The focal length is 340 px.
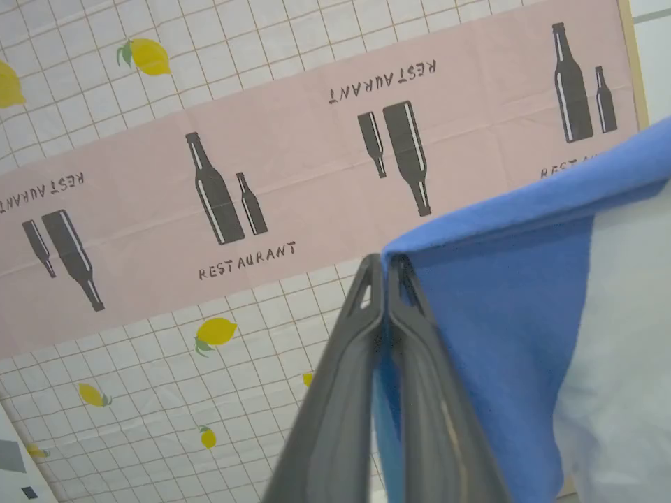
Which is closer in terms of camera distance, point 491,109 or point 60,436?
point 491,109

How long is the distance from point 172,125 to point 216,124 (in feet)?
0.244

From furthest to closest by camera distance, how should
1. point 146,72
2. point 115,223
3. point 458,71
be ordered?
point 115,223, point 146,72, point 458,71

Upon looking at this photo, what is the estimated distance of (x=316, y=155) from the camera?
55.5cm

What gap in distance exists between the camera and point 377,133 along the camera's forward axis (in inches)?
21.03

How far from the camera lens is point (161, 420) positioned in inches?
29.27

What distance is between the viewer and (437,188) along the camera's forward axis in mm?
543

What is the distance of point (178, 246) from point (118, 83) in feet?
0.920

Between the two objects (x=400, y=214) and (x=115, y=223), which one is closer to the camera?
(x=400, y=214)

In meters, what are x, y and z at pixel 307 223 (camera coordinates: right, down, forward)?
(-0.046, -0.049, 0.587)

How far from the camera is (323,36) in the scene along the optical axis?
51.1cm

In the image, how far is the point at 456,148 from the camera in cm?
52.3

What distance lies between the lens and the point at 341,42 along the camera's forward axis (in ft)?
1.673

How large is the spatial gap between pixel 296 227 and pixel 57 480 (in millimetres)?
854

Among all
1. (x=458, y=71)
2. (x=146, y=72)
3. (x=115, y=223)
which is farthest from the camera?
(x=115, y=223)

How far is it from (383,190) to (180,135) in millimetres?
344

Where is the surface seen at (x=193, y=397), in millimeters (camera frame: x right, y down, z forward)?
(-282, 290, 716)

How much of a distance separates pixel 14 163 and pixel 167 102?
1.009 ft

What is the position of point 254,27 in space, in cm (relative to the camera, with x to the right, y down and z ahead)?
(-12.6, -34.7, 52.4)

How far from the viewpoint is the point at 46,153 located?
0.614m

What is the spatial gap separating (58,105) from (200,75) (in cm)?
25.3

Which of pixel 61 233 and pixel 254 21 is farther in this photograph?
pixel 61 233

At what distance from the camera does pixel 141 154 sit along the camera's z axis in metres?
0.594
